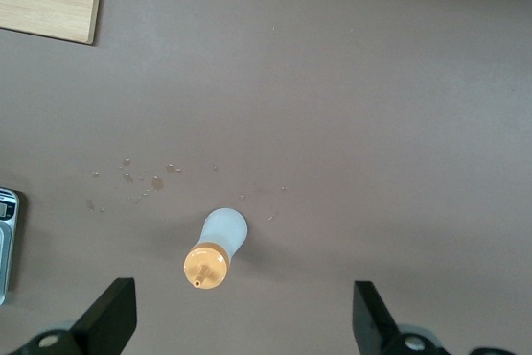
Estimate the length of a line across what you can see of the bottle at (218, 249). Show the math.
Actual span ≈ 4.7 cm
Edges: (199, 240), (232, 257)
Span in the image = √((232 - 199)² + (257 - 240)²) = 37 px
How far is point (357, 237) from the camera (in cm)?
59.9
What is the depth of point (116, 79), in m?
0.591
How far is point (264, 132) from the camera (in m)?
0.589
